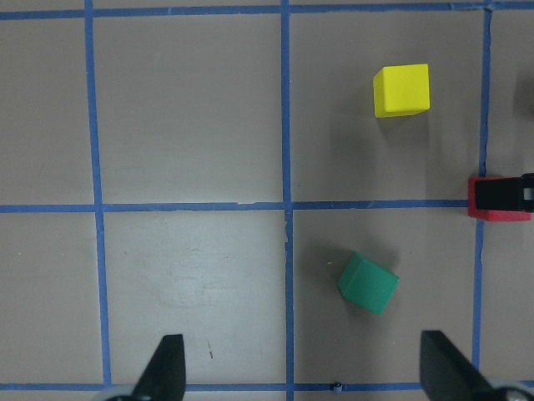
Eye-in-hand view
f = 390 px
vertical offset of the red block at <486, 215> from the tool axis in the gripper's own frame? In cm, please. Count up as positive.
1.2
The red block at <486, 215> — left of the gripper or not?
No.
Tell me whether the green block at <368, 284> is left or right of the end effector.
right
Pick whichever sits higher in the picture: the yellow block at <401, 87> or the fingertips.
The yellow block at <401, 87>.
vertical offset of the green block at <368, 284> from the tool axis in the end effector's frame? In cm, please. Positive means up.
-6.6
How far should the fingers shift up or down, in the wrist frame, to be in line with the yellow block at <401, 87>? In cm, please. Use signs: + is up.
15.2
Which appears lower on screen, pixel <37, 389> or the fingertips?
Pixel <37, 389>.
